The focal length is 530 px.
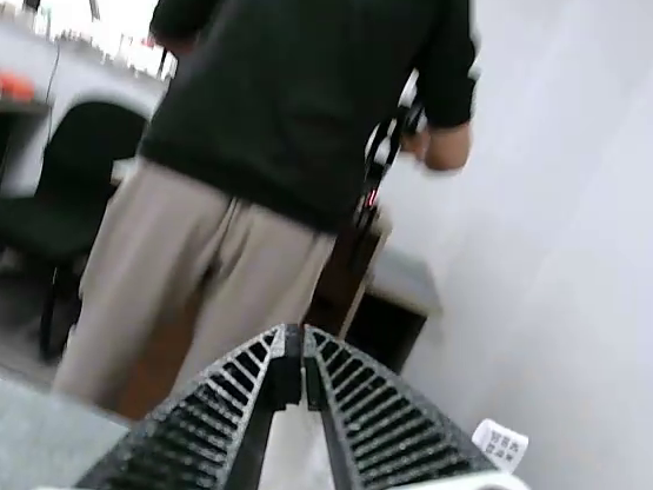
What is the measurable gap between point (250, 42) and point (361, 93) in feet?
0.486

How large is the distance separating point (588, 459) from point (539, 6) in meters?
0.912

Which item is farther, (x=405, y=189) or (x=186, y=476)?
(x=405, y=189)

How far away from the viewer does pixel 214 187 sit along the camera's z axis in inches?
26.64

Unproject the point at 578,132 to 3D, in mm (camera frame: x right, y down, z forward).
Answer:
(481, -215, 1032)

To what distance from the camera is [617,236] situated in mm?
907

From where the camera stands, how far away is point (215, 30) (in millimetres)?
652

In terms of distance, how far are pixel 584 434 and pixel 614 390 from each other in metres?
0.088

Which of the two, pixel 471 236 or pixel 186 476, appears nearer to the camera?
pixel 186 476

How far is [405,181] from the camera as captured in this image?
4.633 feet

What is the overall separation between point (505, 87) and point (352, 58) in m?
0.679

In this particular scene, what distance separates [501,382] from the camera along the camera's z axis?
1049 millimetres

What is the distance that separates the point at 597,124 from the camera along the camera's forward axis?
100.2cm

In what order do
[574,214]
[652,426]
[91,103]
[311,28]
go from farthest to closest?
[91,103]
[574,214]
[652,426]
[311,28]

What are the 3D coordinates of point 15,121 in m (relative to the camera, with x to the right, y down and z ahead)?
(-1.053, -0.417, 1.813)

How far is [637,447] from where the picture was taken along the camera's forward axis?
774 millimetres

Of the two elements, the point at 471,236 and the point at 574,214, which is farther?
the point at 471,236

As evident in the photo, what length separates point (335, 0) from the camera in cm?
62.6

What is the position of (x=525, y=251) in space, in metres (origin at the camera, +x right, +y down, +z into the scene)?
(0.395, 0.013, 1.072)

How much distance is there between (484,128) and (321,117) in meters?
0.697

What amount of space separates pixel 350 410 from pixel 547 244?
3.360 ft

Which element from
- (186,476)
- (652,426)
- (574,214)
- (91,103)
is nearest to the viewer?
(186,476)

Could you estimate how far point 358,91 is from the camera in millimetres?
667
